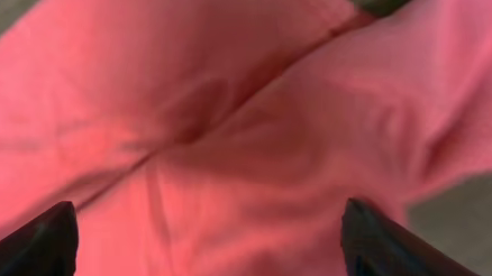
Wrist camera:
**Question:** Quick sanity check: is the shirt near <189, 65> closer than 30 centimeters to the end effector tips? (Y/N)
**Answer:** Y.

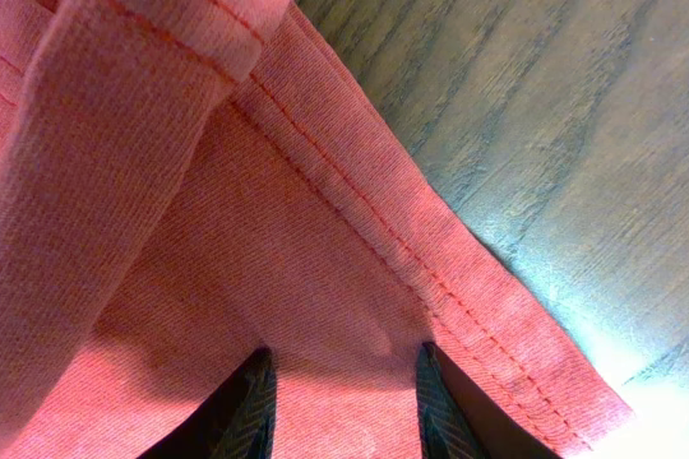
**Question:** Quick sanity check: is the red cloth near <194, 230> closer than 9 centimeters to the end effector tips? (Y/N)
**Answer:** Y.

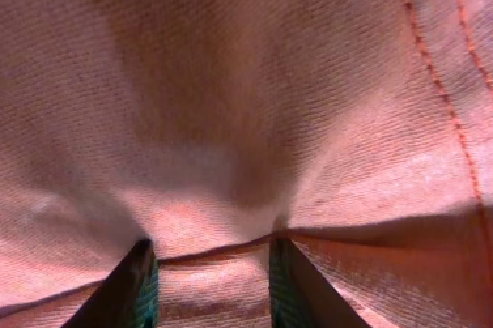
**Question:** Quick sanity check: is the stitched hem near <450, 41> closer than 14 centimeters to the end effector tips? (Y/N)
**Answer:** Y.

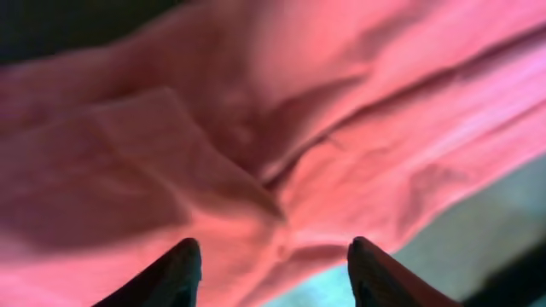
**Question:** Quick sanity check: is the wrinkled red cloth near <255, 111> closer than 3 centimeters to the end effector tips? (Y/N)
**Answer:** N.

